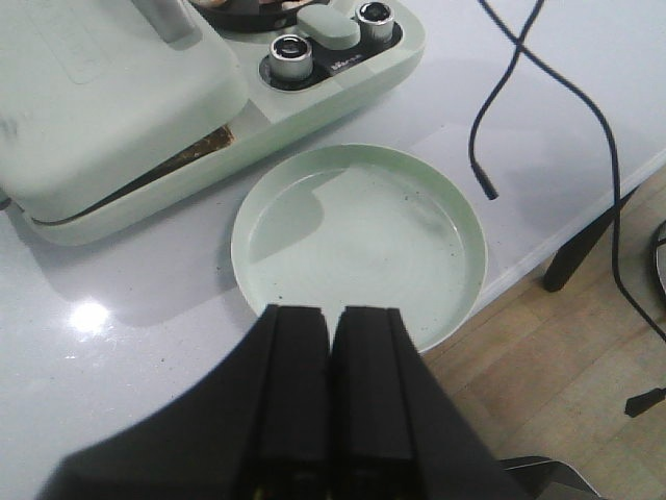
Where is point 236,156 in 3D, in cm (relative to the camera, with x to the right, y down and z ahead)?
(-7.2, -5.2, 37.9)

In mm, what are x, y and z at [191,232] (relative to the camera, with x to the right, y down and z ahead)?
(-110, 5, 396)

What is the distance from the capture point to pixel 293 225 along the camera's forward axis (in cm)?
39.8

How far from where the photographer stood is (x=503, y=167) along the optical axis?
1.463 feet

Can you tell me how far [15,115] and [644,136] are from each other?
50.5 cm

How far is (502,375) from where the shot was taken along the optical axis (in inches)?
46.39

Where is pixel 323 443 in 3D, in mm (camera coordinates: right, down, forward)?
(-2, 31, 73)

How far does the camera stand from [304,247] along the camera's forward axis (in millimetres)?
388

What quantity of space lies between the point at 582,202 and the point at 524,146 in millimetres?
70

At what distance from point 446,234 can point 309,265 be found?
4.33 inches

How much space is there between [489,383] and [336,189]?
914mm

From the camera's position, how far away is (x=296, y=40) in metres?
0.401

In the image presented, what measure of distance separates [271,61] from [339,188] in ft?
0.368

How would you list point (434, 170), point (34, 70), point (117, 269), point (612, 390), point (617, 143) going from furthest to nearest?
point (612, 390) → point (617, 143) → point (434, 170) → point (117, 269) → point (34, 70)

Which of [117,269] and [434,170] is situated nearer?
[117,269]

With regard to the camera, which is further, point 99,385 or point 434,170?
point 434,170

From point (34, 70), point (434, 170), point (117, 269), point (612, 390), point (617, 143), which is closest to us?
point (34, 70)

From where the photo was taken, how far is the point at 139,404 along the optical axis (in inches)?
12.90

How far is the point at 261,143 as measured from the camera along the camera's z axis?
1.269ft

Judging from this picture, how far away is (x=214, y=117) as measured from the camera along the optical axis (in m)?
0.337

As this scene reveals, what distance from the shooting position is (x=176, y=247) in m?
0.389

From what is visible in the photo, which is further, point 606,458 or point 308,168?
point 606,458

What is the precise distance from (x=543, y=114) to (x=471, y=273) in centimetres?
20.1
